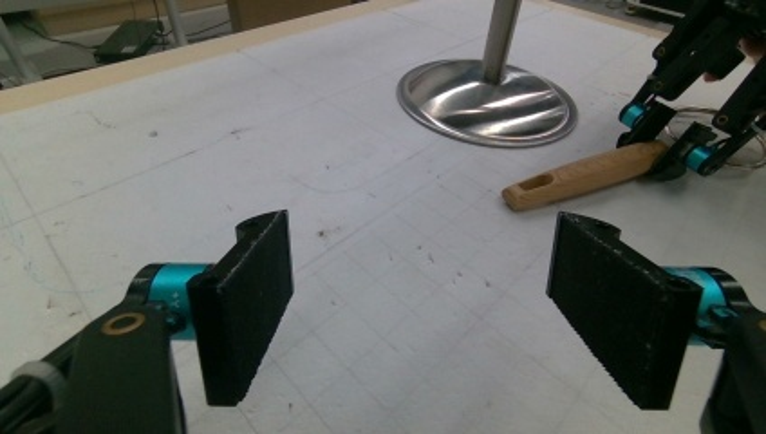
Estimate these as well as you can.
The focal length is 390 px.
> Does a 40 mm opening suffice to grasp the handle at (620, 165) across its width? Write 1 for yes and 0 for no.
1
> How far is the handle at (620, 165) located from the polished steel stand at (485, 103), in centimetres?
11.1 cm
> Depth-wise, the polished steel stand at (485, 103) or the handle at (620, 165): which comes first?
The handle
